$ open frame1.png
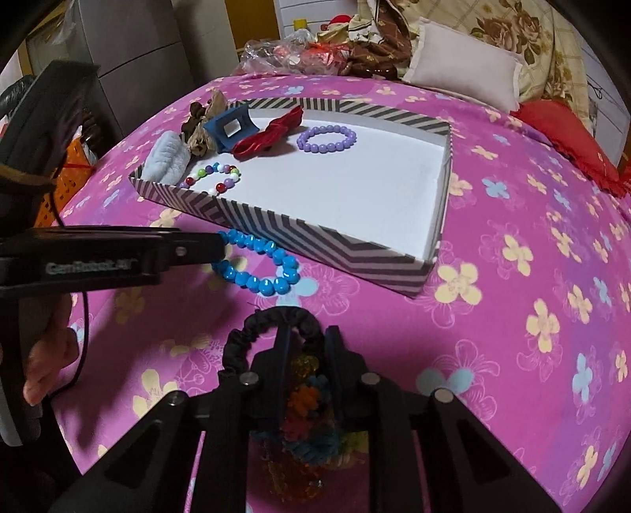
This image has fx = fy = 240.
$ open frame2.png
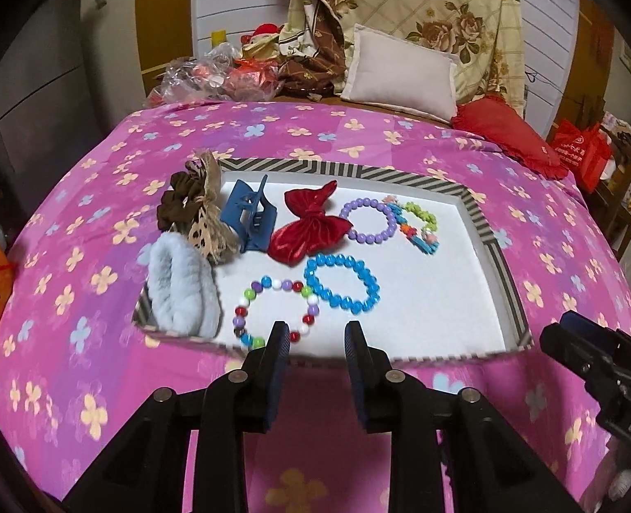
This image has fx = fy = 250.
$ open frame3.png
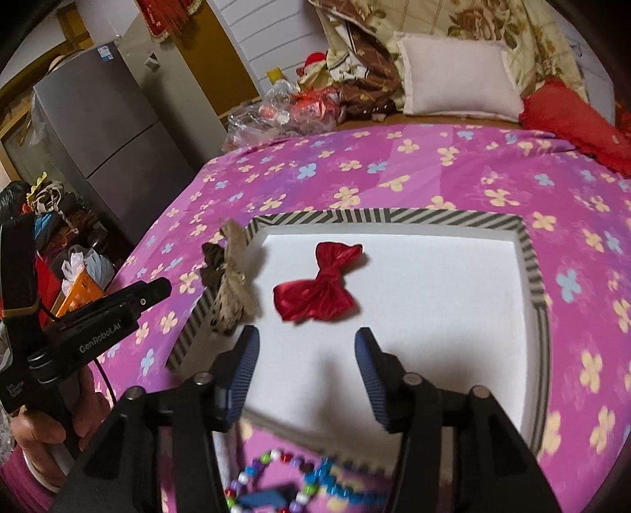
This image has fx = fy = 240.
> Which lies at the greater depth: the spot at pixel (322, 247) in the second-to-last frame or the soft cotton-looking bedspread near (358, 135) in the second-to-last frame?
The soft cotton-looking bedspread near (358, 135) in the second-to-last frame.
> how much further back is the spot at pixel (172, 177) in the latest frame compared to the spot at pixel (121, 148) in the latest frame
About 31.4 cm.
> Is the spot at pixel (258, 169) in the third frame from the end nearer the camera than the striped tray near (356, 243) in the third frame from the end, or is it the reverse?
The striped tray near (356, 243) in the third frame from the end.
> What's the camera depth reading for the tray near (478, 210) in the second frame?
About 26.0 cm.
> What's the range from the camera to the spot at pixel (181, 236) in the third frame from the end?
About 11.7 cm.
